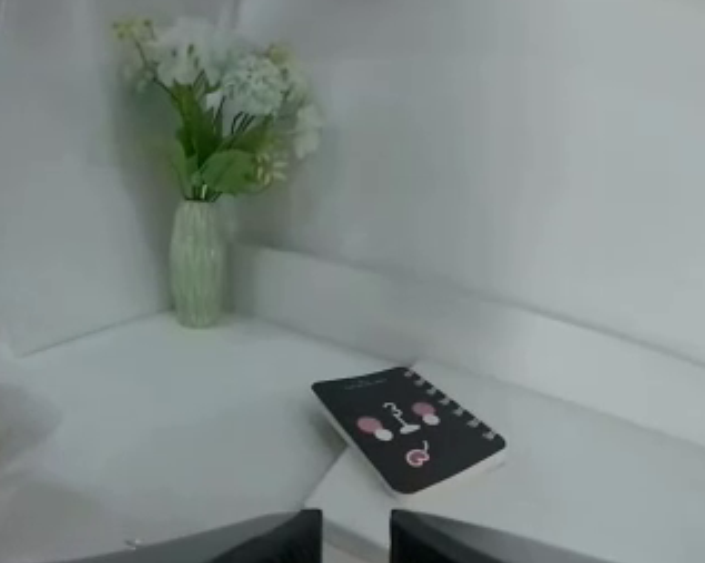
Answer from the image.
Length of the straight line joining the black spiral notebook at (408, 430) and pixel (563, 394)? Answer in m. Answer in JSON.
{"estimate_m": 0.170}
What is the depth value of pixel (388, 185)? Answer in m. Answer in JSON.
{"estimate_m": 0.315}
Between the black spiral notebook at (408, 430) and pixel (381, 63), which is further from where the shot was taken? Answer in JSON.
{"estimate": "pixel (381, 63)"}
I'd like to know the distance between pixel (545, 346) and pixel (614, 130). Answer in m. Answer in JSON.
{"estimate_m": 0.186}
